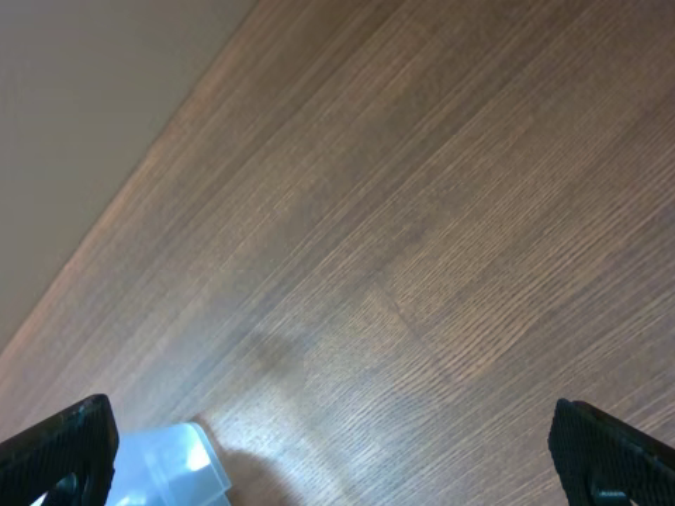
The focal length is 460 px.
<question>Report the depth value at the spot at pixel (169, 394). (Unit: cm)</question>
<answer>43.8 cm.</answer>
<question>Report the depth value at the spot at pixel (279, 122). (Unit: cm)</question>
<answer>42.1 cm.</answer>
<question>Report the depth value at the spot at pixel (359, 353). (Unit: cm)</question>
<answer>35.8 cm.</answer>
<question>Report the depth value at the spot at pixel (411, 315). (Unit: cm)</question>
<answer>34.3 cm.</answer>
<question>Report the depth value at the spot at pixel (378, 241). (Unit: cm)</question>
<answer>36.3 cm.</answer>
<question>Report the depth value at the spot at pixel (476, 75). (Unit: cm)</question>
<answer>34.4 cm.</answer>
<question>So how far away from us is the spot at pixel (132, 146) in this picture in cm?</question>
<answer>48.4 cm.</answer>
